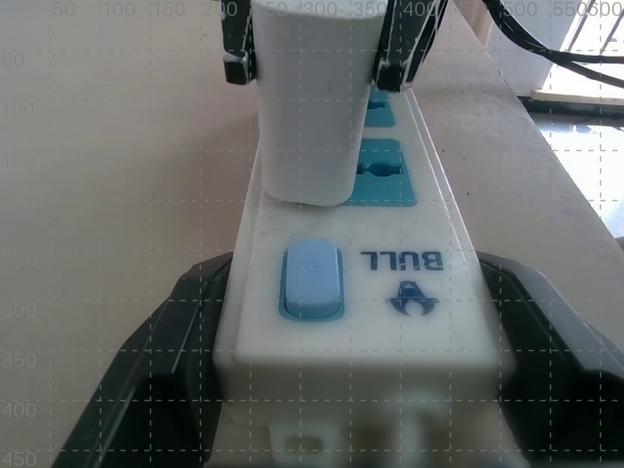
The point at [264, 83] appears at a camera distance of three inches.
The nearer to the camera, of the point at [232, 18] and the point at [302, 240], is the point at [232, 18].
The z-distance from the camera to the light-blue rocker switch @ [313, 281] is three inches.
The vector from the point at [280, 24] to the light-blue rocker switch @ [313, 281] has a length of two inches.
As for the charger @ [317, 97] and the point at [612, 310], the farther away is the point at [612, 310].
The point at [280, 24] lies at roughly three inches from the camera.
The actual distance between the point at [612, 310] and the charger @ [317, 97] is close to four inches.
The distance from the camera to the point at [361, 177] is four inches.
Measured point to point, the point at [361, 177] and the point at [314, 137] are one inch apart.
